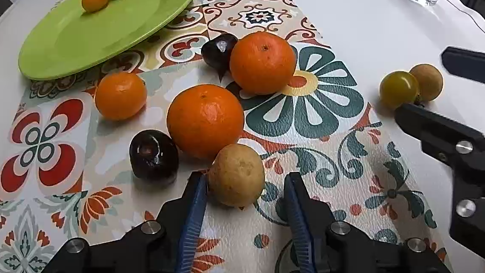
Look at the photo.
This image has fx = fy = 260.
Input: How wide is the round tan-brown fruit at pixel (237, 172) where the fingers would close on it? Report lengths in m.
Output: About 0.024 m.
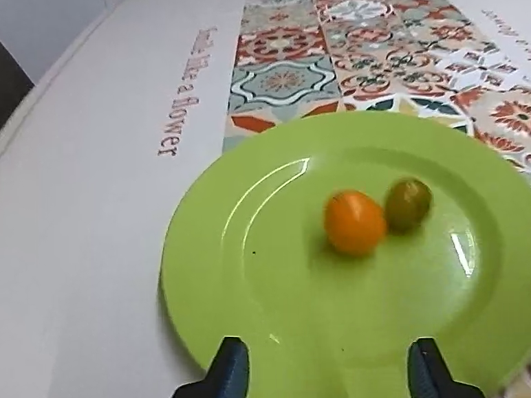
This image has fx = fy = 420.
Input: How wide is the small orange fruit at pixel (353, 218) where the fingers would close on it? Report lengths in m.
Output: About 0.033 m.
